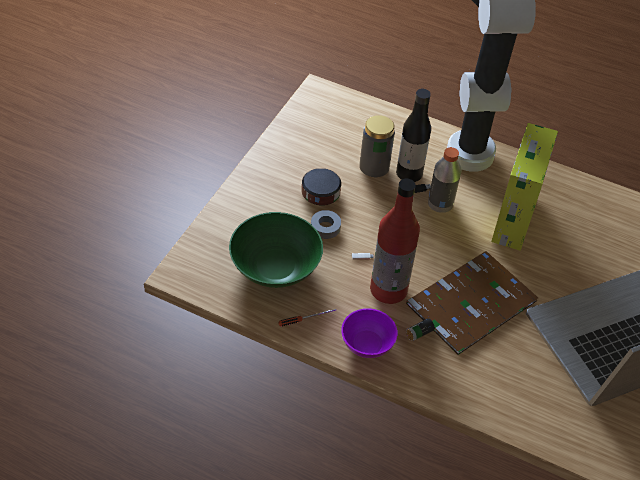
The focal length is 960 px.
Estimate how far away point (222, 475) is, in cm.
238.9
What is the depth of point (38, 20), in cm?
352.4
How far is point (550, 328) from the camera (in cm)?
186.0
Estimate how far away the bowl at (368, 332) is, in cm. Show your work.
Real size ~ 10.0 cm
Edges: (350, 314), (387, 351)
Size in pixels = sqrt((387 - 350)**2 + (351 - 314)**2) = 52 px
Distance = focal length * real size / size in pixels = 960 * 10.0 / 52 = 184.6 cm
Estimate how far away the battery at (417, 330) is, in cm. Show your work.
Real size ~ 5.5 cm
Edges: (407, 335), (432, 323)
Size in pixels = sqrt((432 - 407)**2 + (335 - 323)**2) = 28 px
Distance = focal length * real size / size in pixels = 960 * 5.5 / 28 = 188.6 cm
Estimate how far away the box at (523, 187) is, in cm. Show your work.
Real size ~ 25.2 cm
Edges: (506, 245), (542, 127)
Size in pixels = sqrt((542 - 506)**2 + (245 - 127)**2) = 123 px
Distance = focal length * real size / size in pixels = 960 * 25.2 / 123 = 196.7 cm
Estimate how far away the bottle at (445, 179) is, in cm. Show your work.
Real size ~ 5.4 cm
Edges: (433, 176), (458, 182)
Size in pixels = sqrt((458 - 433)**2 + (182 - 176)**2) = 26 px
Distance = focal length * real size / size in pixels = 960 * 5.4 / 26 = 199.4 cm
